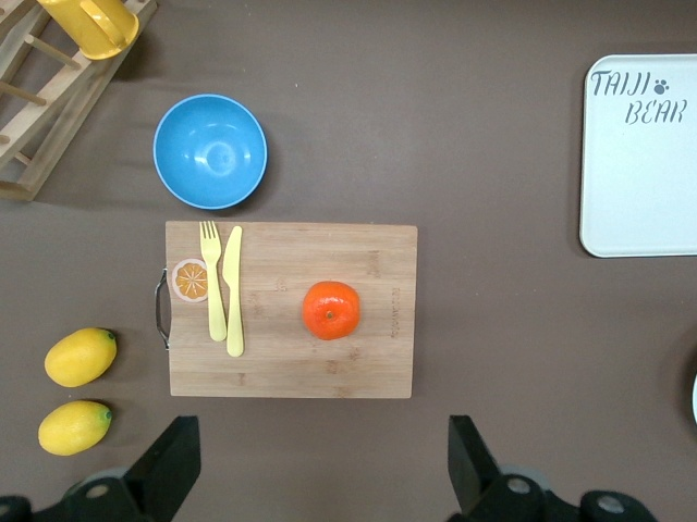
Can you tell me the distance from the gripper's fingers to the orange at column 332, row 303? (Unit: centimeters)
Approx. 35 centimeters

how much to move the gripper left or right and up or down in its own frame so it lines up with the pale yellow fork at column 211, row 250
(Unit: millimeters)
Left: 173 millimeters, up: 48 millimeters

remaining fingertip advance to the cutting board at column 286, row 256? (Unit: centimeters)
Approx. 40 centimeters

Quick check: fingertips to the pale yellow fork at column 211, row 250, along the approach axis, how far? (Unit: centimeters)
Approx. 39 centimeters

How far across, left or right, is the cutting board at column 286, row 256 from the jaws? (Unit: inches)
Left: 3 inches

